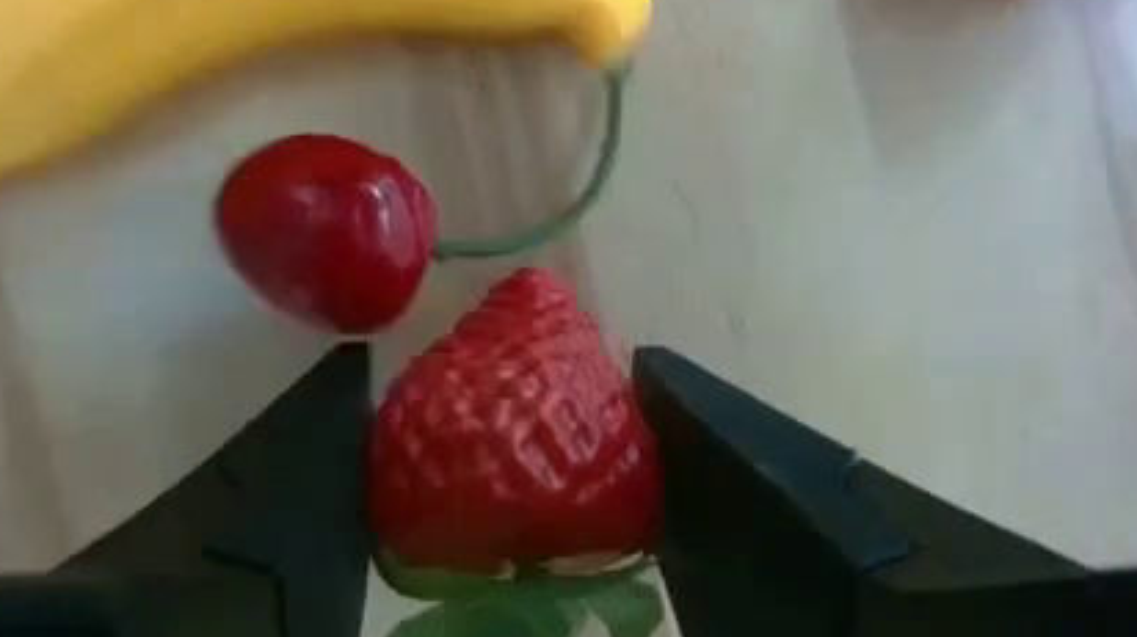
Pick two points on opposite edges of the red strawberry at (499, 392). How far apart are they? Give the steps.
Real size ≈ 2.8 cm
Opposite edges: (485, 299), (525, 563)
Apparent size = √((525 − 485)² + (563 − 299)²) = 267 px
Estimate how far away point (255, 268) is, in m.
0.103
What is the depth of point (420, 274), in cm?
10.6
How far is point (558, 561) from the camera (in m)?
0.087
